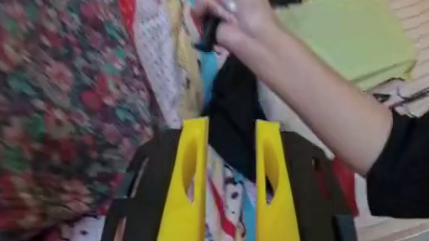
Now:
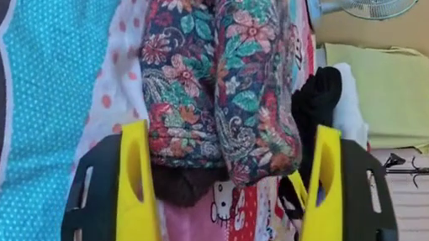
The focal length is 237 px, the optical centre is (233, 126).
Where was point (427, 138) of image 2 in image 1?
[404, 64]
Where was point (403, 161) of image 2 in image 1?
[388, 96]
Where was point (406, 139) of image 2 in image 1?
[384, 73]
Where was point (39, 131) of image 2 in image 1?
moved
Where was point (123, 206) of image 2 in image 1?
moved
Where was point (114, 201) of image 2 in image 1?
moved
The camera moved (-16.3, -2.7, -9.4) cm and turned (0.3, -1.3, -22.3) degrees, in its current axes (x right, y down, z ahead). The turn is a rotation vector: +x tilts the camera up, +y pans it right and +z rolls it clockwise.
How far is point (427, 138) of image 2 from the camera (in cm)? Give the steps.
Match in image 1: (404, 64)
Lens distortion: too large to triangulate
Depth ≈ 156.6 cm
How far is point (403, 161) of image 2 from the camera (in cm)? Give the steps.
Match in image 1: (388, 96)
Lens distortion: too large to triangulate
Depth ≈ 157.5 cm
